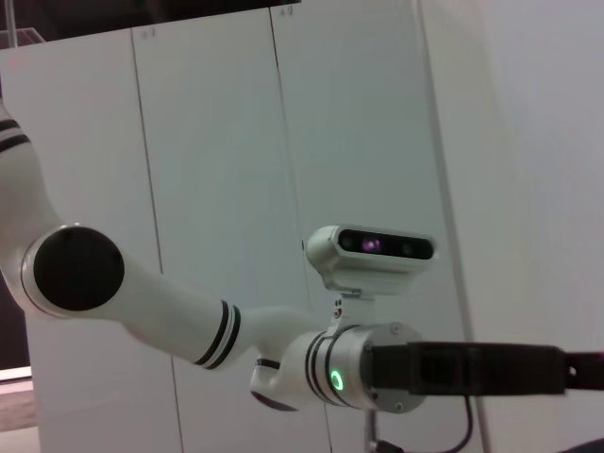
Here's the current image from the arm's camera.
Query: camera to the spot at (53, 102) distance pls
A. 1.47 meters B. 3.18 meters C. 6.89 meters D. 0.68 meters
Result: A. 1.47 meters
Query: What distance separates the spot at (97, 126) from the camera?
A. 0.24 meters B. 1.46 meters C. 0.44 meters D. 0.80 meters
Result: B. 1.46 meters
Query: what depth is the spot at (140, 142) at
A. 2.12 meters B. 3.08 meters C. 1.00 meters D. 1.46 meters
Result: D. 1.46 meters
